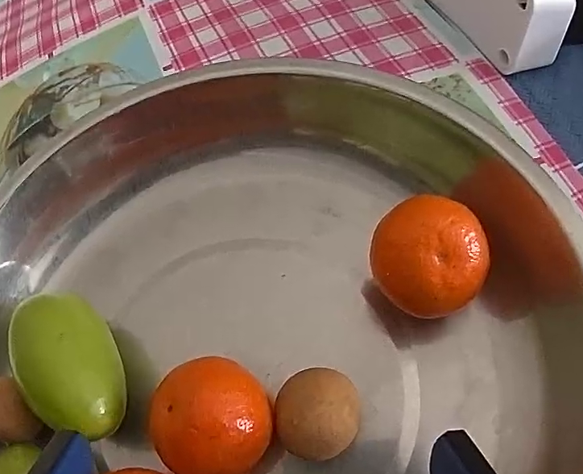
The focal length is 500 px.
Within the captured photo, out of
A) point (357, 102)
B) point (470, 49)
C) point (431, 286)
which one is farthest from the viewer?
point (470, 49)

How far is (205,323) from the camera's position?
0.543 ft

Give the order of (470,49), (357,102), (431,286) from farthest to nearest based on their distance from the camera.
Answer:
(470,49), (357,102), (431,286)

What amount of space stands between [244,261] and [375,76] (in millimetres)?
81

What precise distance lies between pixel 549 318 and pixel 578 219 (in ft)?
0.104

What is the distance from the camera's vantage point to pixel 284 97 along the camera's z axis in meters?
0.178

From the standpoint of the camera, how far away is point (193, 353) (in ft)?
0.528

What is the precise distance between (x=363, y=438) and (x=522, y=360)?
0.185 ft

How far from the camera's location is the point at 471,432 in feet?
0.451

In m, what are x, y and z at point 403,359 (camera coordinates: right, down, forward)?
(0.036, 0.039, 0.152)

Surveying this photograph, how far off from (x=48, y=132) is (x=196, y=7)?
105 mm

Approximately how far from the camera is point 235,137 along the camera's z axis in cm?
18.6

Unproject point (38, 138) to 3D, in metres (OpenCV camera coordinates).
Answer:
(-0.125, -0.053, 0.220)

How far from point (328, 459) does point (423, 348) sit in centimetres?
4.7

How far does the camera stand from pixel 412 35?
8.79 inches

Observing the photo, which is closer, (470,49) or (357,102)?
(357,102)

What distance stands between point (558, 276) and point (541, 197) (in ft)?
0.080

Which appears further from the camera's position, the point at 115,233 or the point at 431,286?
the point at 115,233

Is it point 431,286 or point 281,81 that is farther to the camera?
point 281,81

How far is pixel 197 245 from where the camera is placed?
180mm

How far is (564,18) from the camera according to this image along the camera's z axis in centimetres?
17.8

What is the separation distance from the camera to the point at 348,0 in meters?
0.239

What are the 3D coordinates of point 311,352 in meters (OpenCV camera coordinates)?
(0.007, 0.037, 0.157)
